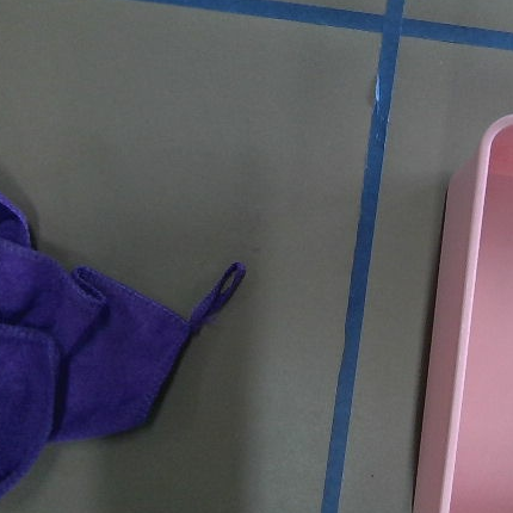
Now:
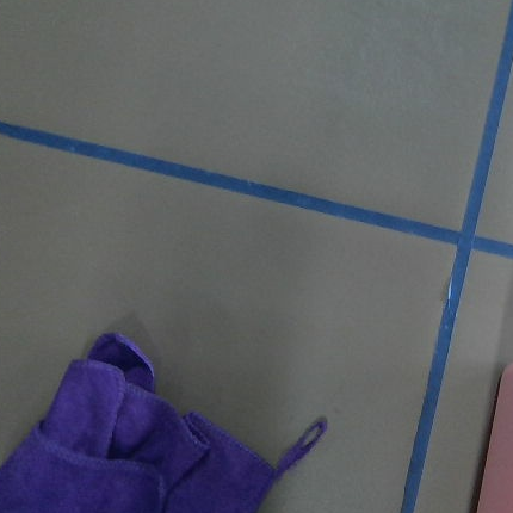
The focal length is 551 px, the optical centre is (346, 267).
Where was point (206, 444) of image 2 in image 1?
[102, 300]
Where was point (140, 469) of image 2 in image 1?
[26, 335]
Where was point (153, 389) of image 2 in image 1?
[30, 244]
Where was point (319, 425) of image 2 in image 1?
[236, 268]
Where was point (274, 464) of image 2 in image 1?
[189, 317]
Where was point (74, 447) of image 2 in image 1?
out of view
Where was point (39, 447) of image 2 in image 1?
out of view
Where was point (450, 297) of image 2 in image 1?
[378, 99]
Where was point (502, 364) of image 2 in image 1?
[448, 173]
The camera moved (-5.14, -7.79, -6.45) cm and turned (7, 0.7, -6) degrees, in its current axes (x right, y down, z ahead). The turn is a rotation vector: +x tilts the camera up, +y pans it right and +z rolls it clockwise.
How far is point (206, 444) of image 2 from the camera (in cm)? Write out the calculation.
In image 1: (102, 300)
Lens distortion: small
With the camera's turn undone = (102, 300) rotated by (-7, -0.7, 6) degrees = (85, 342)
Disparity in x = 85 - 206 = -121 px
Pixels from centre = 85 - 346 = -261 px
Depth = (focal length * move right - pixels from centre * move ahead) / disparity = (551 * (-5.14) - (-261) * (-6.45)) / (-121) = (-2832.14 - 1683.45) / (-121) = -4515.59 / (-121) = 37.3 cm
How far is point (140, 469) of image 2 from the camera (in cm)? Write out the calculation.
In image 1: (26, 335)
Lens distortion: small
With the camera's turn undone = (26, 335) rotated by (-7, -0.7, 6) degrees = (2, 370)
Disparity in x = 2 - 140 = -138 px
Pixels from centre = 2 - 346 = -344 px
Depth = (focal length * move right - pixels from centre * move ahead) / disparity = (551 * (-5.14) - (-344) * (-6.45)) / (-138) = (-2832.14 - 2218.8) / (-138) = -5050.94 / (-138) = 36.6 cm
